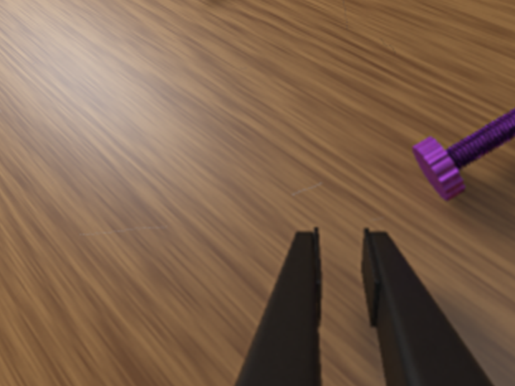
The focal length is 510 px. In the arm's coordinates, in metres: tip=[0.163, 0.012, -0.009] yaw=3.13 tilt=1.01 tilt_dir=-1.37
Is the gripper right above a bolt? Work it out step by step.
Bolt: at (474, 146)
Going straight down, the gripper lands at: (350, 262)
Gap right in the image ≈ 0.031 m
Gap up in the image ≈ 0.020 m
Image right, in the arm's axes = (cos(yaw), sin(yaw)) = (cos(3.13), sin(3.13)) = (-1.000, 0.012)
Image up, in the arm's axes = (-sin(yaw), cos(yaw)) = (-0.012, -1.000)
Move = gap right × image right + gap up × image up = 0.031 × (-1.000, 0.012) + 0.020 × (-0.012, -1.000) = (-0.031, -0.020) m
Target = tip + move = (0.163, 0.012) + (-0.031, -0.020) = (0.132, -0.008) m
Distance to move = √((-0.031)² + (-0.020)²) = 0.037 m
Lined up (within 0.02 m)? 0.037 ≥ 0.02, so no
